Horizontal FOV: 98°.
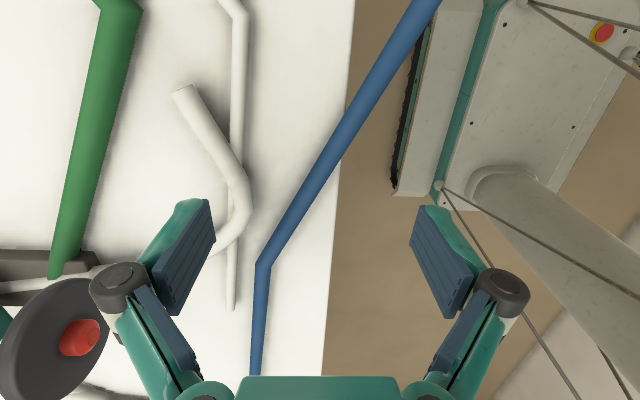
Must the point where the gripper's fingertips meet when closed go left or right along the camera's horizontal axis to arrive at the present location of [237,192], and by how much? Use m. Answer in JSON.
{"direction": "left", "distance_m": 0.044}

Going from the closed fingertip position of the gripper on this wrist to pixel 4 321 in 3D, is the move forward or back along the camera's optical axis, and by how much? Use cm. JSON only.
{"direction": "forward", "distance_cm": 5.7}

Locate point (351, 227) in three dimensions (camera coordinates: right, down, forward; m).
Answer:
(0.127, 0.111, 1.133)

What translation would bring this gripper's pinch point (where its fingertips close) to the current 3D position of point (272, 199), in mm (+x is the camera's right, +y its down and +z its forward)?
(-28, -11, 44)

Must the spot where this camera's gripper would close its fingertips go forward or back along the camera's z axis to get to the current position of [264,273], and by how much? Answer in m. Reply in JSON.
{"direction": "forward", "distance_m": 0.063}

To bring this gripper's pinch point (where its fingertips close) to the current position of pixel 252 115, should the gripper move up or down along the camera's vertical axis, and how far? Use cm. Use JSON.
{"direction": "up", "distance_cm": 5.6}

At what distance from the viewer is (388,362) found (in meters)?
1.694

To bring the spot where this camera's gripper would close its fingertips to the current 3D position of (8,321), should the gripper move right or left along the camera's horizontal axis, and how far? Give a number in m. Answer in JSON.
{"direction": "left", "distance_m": 0.214}

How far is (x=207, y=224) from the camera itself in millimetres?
126

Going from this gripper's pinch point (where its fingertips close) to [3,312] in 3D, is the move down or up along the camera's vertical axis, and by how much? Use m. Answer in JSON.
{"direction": "down", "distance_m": 0.067}

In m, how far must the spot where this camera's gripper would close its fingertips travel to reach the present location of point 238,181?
0.050

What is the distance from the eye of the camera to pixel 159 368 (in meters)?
0.070

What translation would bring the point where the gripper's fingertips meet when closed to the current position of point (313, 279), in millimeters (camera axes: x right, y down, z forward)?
(-3, 52, 84)

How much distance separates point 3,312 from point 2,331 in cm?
1.3

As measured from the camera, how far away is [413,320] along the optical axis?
1.472m

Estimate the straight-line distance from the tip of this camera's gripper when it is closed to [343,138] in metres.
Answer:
0.046

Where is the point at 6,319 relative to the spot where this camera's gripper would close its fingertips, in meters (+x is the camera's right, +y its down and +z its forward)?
(-0.214, 0.072, 0.058)

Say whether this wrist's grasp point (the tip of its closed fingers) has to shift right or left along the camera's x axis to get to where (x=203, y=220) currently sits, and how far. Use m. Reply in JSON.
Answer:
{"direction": "left", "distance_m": 0.048}
